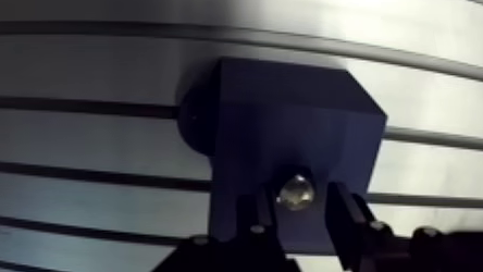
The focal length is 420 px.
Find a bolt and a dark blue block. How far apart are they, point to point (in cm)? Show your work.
Bolt: pixel (296, 196), depth ≈ 18.2 cm
Dark blue block: pixel (300, 118), depth ≈ 17.3 cm
Offset in the image plane ≈ 3.4 cm
Depth offset = 18.2 - 17.3 = 0.9 cm
Distance = sqrt(offset in the image plane^2 + depth offset^2) = sqrt(3.4^2 + 0.9^2) = 3.5 cm
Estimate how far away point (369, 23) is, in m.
0.221
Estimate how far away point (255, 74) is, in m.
0.205
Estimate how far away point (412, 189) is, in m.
0.274
